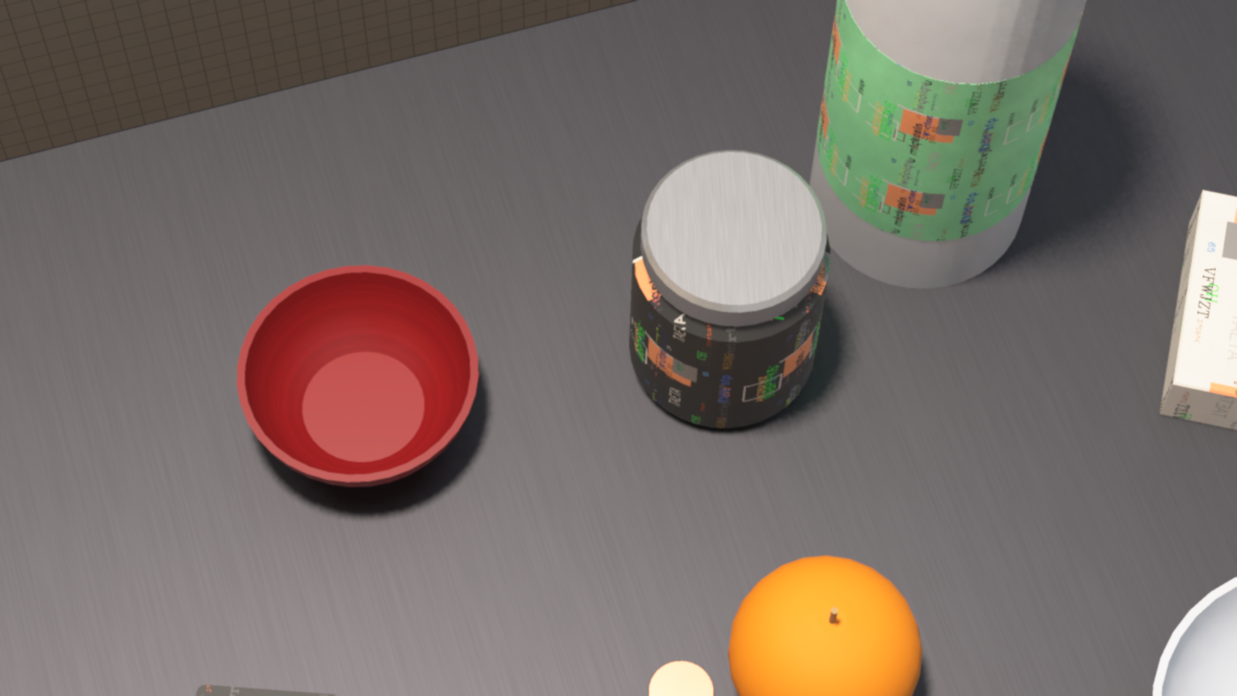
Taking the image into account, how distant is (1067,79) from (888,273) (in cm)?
12.7

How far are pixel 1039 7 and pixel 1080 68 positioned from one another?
22.9 centimetres

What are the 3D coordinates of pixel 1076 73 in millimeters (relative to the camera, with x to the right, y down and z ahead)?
(193, -115, 1153)

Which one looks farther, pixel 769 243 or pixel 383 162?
pixel 383 162

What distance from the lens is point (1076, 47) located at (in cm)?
115.9

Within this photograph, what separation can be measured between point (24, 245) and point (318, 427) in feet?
0.487

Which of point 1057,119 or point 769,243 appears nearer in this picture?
point 769,243

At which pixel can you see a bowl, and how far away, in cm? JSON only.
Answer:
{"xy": [358, 375], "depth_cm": 108.1}

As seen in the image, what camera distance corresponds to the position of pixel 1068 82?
1.151m

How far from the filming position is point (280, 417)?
1064 mm

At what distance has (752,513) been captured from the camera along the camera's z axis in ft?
3.483

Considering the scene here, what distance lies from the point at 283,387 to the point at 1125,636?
338 mm

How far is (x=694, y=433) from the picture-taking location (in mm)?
1077

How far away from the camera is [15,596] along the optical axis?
1042 mm

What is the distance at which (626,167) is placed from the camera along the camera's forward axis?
113.0 centimetres

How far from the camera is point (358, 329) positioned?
3.556 ft

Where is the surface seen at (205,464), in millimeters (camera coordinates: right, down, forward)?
(-161, 45, 1068)

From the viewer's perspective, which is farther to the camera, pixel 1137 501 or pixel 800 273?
pixel 1137 501
